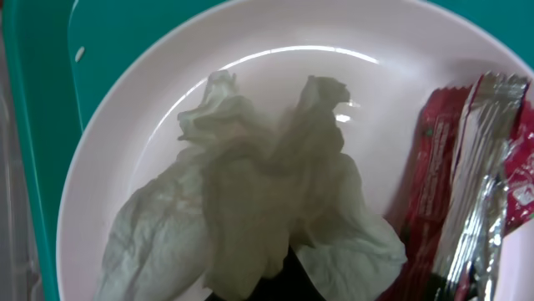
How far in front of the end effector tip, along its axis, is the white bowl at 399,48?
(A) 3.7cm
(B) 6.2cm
A
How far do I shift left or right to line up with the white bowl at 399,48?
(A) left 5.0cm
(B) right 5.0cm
B
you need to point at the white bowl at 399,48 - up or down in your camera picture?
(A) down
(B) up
B
